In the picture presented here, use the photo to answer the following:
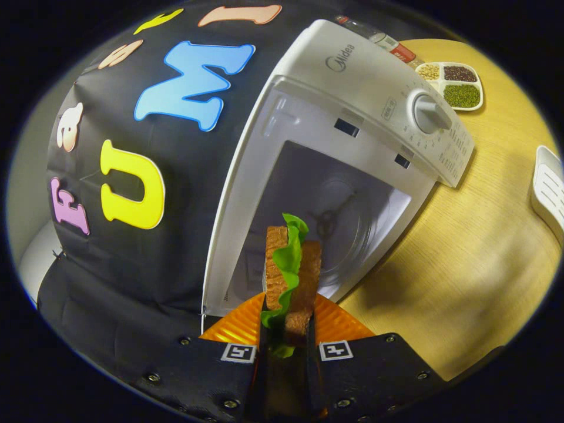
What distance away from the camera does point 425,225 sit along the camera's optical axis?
20.6cm

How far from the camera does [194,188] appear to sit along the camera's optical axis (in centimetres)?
50.4

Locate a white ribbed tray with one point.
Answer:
(550, 191)

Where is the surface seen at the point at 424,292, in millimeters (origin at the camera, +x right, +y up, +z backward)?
(190, -122, -174)

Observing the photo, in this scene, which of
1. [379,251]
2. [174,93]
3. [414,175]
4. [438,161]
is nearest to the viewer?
[438,161]

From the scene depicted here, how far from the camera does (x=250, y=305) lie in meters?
0.109

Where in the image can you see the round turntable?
(344, 226)

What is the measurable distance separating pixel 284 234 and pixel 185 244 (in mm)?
574

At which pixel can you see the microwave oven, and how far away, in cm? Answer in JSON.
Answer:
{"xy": [359, 100], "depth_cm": 9.3}

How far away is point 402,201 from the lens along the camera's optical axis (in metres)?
0.207

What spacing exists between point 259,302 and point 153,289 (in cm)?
81.1

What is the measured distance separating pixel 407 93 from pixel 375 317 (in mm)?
336

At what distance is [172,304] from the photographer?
0.668 metres

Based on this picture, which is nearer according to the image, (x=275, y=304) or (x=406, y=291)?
(x=275, y=304)

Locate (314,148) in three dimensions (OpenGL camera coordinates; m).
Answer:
(0.025, 0.055, -0.136)

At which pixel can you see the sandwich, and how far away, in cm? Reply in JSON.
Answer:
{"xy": [291, 276], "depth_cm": 9.9}

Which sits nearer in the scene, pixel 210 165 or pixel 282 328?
pixel 282 328

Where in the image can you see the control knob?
(429, 114)

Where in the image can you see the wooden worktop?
(470, 252)

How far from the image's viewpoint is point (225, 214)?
0.493 ft

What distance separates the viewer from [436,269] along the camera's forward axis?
6.71 inches

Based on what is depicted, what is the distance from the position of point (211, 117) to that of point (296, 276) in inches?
19.71

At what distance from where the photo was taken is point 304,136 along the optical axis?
0.419 ft
